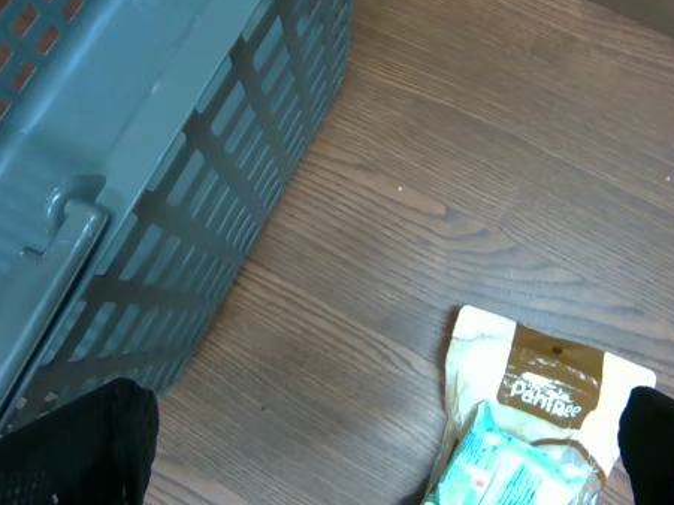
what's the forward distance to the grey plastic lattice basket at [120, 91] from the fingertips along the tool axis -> 361 mm
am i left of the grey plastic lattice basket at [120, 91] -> no
